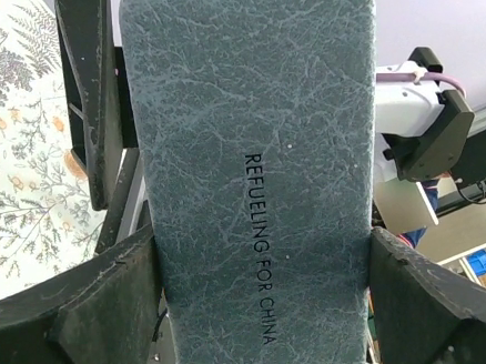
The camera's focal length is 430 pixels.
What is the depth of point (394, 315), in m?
0.115
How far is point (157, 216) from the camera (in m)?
0.125
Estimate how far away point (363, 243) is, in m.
0.136
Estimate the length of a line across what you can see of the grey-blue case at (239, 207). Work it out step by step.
Real size ≈ 6.4 cm
Edges: (152, 211), (369, 202)
Apparent size = √((369 - 152)² + (211 - 202)²) = 217 px
